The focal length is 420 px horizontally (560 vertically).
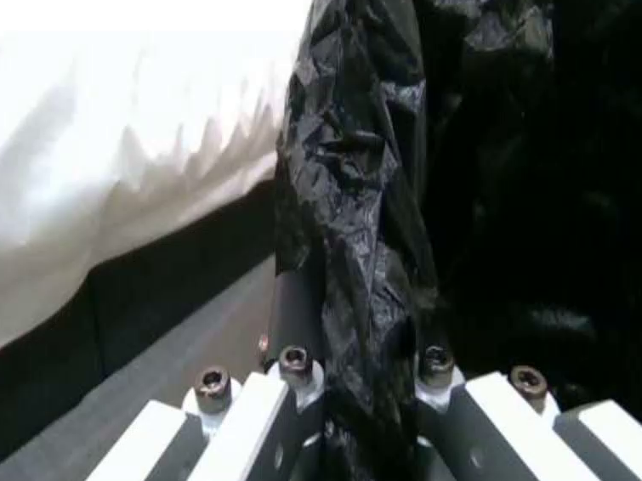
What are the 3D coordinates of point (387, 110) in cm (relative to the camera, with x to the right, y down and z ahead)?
(1.9, -2.8, 12.0)

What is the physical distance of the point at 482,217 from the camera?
18.6 centimetres

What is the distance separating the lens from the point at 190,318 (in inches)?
20.68

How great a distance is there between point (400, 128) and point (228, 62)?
1.189 feet

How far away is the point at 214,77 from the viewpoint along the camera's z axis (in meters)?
0.426

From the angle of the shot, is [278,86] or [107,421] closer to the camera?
[107,421]

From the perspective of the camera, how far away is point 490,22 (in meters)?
0.145

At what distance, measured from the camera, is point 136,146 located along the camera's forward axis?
34.3 centimetres

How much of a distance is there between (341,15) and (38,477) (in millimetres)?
399

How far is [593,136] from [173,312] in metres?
0.446

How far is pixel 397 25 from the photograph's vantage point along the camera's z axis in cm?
12.2

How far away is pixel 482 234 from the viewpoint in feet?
0.623

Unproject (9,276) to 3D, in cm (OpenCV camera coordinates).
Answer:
(-21.7, 1.9, 28.0)

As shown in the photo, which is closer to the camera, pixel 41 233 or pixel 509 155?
pixel 509 155

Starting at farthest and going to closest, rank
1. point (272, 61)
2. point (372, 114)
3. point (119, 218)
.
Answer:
point (272, 61)
point (119, 218)
point (372, 114)

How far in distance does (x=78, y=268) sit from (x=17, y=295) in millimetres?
51

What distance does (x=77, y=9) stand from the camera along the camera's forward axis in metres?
0.307

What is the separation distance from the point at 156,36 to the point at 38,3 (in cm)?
9.8

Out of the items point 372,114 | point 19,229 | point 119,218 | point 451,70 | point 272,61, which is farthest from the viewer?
point 272,61

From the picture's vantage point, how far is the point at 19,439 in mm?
357

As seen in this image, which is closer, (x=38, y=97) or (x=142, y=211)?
(x=38, y=97)

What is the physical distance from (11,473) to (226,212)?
31.0 centimetres

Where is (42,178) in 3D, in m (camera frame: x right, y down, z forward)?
(-0.192, -0.032, 0.280)
